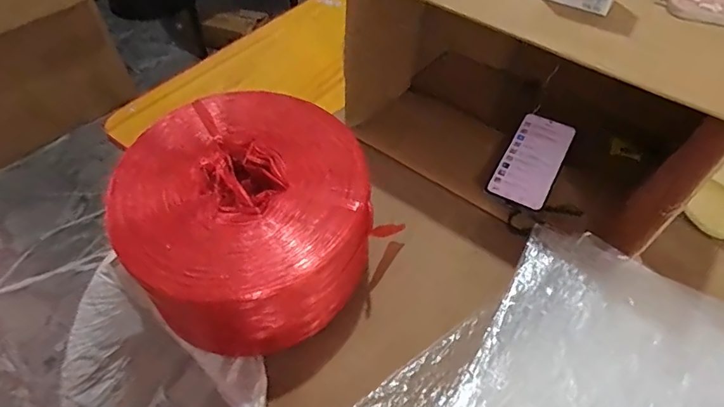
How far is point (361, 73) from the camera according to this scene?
625 mm

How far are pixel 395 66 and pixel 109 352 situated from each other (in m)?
0.520

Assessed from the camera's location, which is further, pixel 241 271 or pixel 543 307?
pixel 543 307

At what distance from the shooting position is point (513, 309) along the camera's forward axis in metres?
0.494

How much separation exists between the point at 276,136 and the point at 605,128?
47.0 cm

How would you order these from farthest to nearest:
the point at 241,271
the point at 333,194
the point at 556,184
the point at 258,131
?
the point at 556,184 > the point at 258,131 > the point at 333,194 > the point at 241,271

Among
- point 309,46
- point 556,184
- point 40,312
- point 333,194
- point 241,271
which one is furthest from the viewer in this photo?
point 40,312

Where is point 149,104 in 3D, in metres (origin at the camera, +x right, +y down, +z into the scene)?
(-0.349, -0.163, 0.768)

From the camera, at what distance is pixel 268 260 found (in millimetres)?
419

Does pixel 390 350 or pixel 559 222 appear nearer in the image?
pixel 390 350

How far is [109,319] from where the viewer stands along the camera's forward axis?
554 mm

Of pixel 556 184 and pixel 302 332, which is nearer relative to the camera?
pixel 302 332

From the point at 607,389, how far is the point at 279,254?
0.340m

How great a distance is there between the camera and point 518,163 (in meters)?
0.629

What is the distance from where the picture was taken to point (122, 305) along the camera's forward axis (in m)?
0.551

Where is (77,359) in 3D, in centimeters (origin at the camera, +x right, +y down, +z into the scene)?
(-34.1, 18.7, 56.1)

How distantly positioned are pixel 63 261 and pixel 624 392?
153.4cm

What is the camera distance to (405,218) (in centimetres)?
58.0

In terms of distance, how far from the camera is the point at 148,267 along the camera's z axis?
402mm

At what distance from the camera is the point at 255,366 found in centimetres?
47.2

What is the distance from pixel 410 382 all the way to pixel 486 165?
0.322m

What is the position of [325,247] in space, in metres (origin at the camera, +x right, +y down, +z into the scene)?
(-0.033, 0.040, 0.429)

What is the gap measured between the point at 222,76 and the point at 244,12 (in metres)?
1.209
